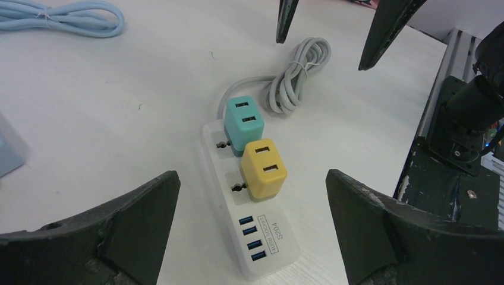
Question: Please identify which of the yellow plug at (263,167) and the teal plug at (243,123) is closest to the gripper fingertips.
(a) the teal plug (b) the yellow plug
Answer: b

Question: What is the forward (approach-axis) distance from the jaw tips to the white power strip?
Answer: 1.2 cm

